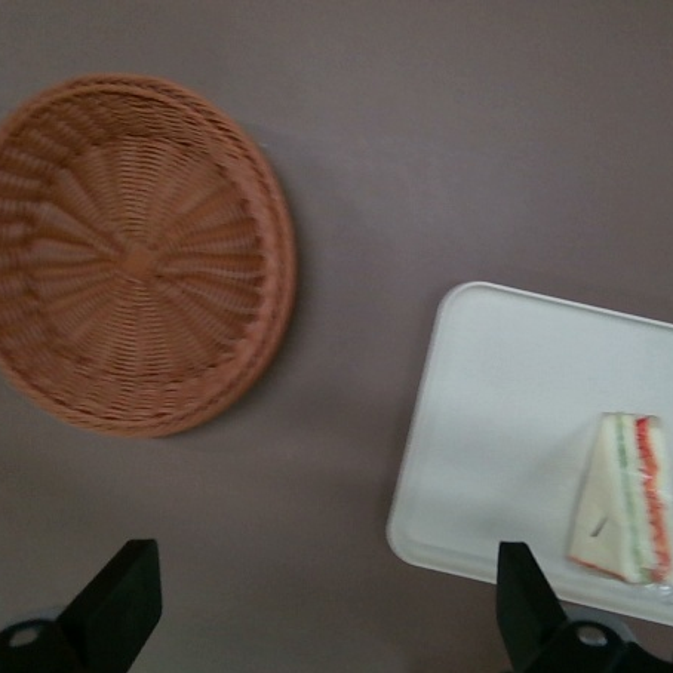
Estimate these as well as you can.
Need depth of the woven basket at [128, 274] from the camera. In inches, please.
Somewhere near 20.1 in.
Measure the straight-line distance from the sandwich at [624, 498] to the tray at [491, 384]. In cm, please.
Somewhere around 14.1 cm.
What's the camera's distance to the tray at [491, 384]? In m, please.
About 0.510 m from the camera.
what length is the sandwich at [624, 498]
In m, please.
It comes to about 0.141 m.
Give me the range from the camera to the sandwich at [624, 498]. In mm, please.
I'd say 451 mm.
